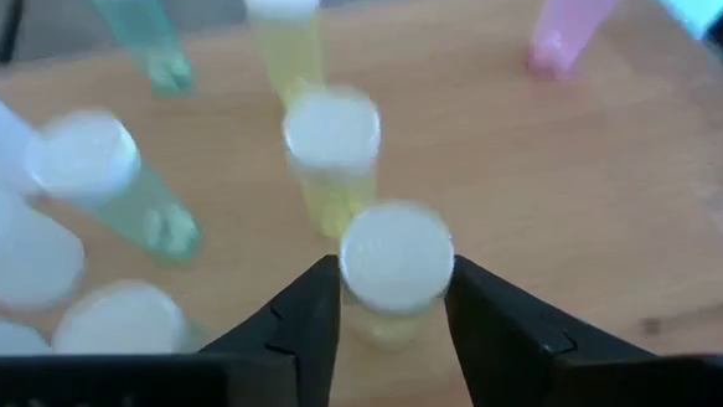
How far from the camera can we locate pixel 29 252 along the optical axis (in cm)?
13.2

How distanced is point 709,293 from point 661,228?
2.7 cm

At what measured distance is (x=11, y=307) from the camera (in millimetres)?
143

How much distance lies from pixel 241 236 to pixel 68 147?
0.069m

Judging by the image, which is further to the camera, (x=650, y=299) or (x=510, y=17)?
(x=510, y=17)

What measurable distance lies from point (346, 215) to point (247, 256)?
4.6cm

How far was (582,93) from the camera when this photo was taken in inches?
7.67

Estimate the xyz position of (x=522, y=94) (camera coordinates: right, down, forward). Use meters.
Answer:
(0.078, -0.052, 0.195)

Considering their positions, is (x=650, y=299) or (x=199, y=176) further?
(x=199, y=176)

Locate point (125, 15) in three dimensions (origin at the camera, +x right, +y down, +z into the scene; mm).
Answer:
(-98, -78, 164)

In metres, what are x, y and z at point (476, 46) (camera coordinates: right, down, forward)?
(0.060, -0.082, 0.211)

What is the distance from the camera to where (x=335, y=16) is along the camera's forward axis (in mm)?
222

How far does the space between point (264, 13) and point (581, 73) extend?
15.6 centimetres

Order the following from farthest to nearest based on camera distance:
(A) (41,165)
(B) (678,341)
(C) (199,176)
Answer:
1. (C) (199,176)
2. (B) (678,341)
3. (A) (41,165)

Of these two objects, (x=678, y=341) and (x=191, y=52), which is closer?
(x=678, y=341)

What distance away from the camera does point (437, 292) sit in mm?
90

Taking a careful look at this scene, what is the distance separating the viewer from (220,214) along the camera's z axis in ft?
0.549

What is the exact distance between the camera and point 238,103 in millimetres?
195

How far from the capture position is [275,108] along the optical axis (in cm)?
19.3

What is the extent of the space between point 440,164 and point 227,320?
0.108m

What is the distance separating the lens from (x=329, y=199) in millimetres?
128

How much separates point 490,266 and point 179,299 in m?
0.120

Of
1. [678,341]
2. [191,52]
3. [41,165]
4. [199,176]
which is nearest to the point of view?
[41,165]
